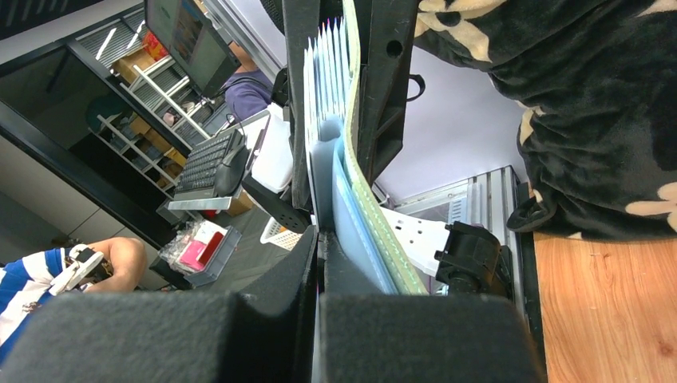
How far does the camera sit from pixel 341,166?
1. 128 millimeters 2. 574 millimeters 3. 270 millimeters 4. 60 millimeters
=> 1.
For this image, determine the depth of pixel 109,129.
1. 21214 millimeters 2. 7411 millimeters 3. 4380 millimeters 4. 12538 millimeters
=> 3.
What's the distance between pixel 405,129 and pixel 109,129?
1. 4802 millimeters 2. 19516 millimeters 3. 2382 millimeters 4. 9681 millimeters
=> 1.
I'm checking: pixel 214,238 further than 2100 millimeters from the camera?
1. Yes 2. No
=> 1.
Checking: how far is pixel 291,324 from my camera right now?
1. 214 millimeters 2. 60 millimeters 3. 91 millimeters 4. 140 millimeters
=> 2.
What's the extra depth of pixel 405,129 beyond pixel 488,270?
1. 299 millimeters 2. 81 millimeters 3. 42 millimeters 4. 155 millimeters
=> 1.
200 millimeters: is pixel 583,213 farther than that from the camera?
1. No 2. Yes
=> 2.
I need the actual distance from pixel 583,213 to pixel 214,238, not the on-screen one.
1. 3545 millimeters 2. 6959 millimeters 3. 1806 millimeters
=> 1.
